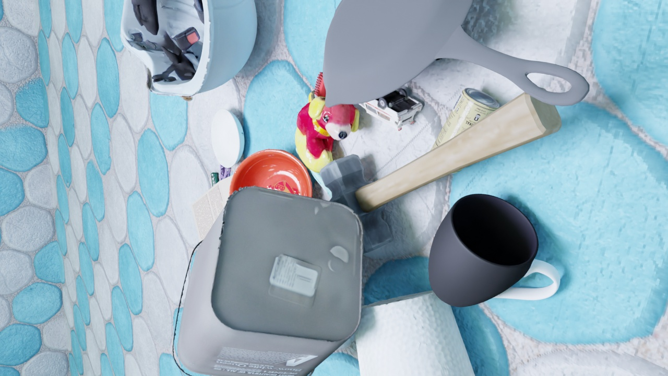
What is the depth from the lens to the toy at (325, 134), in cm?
63.5
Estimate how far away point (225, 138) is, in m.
0.842
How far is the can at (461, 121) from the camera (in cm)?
47.7
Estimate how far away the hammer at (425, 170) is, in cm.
47.9
